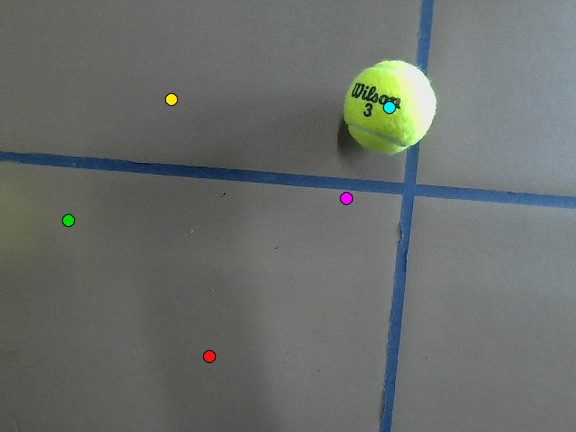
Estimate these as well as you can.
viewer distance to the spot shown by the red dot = 36 cm
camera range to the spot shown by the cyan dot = 29 cm
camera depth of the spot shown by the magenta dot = 36 cm
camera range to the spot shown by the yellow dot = 35 cm
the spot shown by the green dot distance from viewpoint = 36 cm
